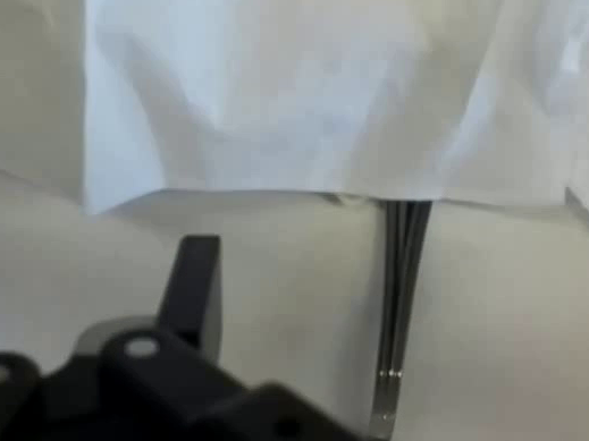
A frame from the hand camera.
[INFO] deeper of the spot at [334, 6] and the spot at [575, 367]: the spot at [575, 367]
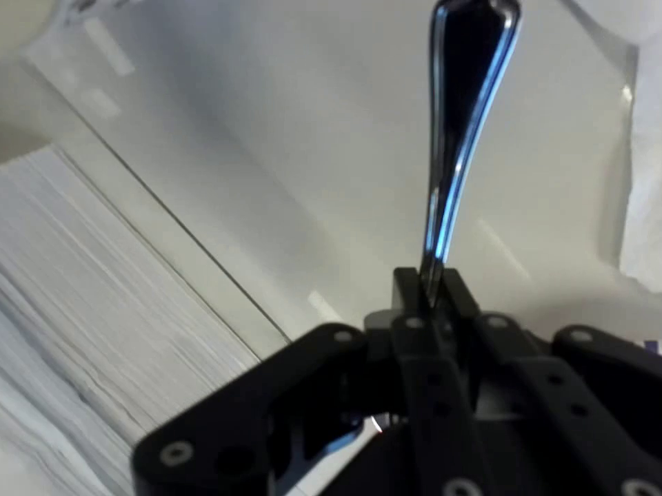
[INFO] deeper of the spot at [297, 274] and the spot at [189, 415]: the spot at [297, 274]
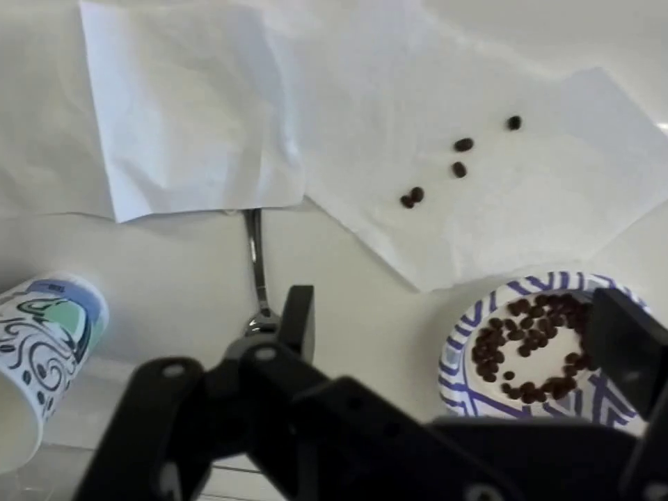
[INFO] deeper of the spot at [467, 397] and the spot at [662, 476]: the spot at [467, 397]
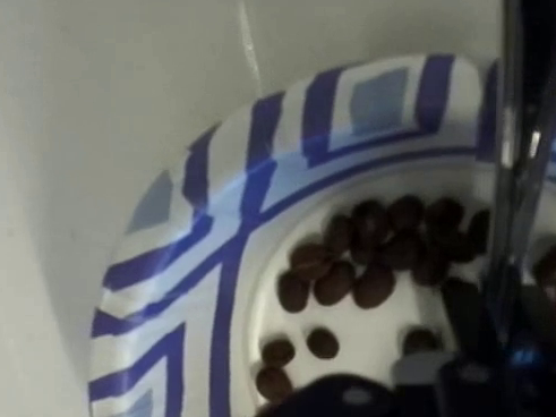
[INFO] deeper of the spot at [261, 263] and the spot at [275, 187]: the spot at [261, 263]
